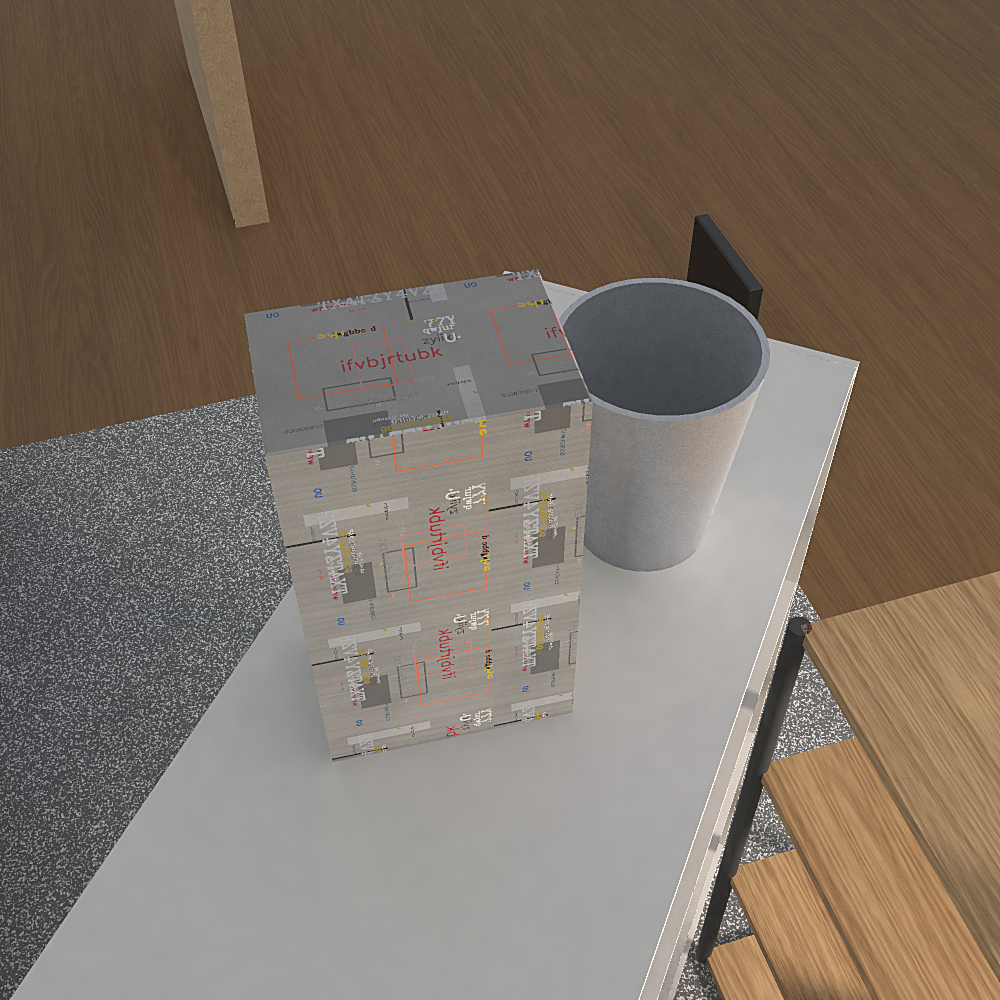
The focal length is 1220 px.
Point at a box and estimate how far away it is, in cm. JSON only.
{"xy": [429, 503], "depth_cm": 37.6}
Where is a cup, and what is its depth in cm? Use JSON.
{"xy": [664, 374], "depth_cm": 53.3}
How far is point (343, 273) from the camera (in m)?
2.884
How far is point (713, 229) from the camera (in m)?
2.610
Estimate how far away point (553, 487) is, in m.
0.384
